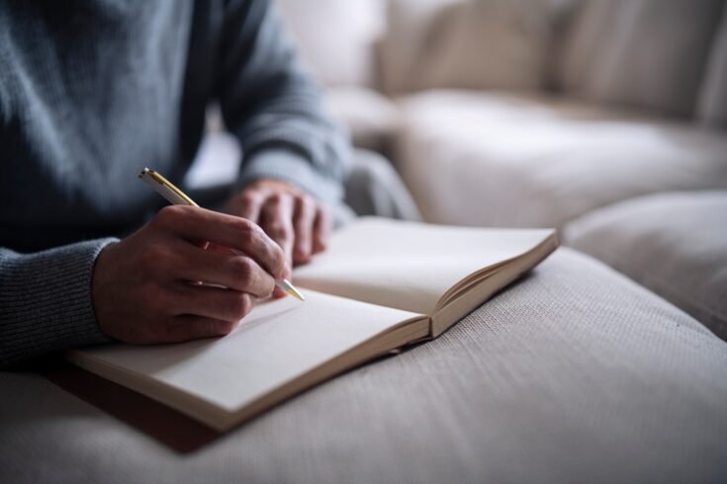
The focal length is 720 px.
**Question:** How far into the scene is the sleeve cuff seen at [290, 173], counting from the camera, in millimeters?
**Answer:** Depth: 567 millimeters.

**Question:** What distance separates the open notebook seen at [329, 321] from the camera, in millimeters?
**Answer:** It's 375 millimeters away.

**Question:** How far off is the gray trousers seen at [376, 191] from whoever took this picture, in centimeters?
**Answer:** 66.6 centimeters.

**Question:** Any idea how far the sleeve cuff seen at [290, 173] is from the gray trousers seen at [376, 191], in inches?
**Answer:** My estimate is 4.8 inches.

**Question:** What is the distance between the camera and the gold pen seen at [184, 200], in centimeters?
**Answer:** The gold pen seen at [184, 200] sits about 39.1 centimeters away.

